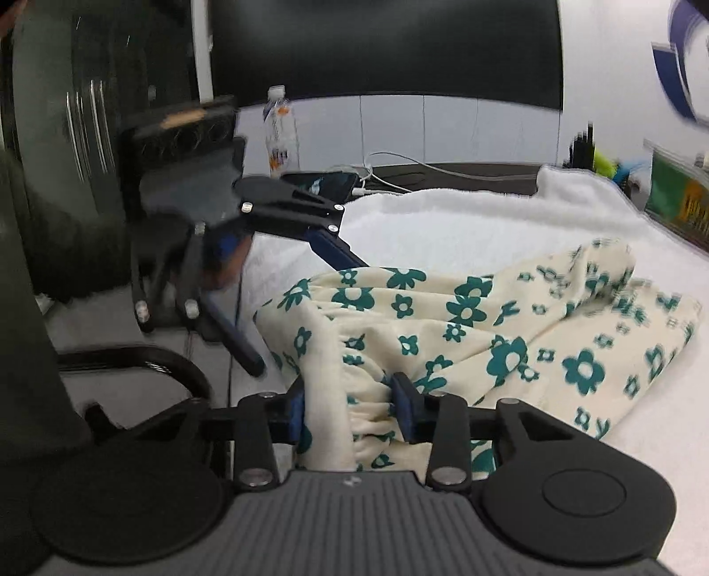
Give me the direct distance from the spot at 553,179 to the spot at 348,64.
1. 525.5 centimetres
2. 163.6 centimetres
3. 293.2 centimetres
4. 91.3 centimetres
2
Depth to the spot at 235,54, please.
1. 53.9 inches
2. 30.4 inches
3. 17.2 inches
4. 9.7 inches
1
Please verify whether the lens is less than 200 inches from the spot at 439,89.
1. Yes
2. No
1
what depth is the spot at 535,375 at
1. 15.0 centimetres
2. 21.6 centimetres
1
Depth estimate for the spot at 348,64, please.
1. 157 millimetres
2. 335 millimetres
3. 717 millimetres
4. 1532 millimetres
4
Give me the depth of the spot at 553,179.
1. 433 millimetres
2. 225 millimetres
1
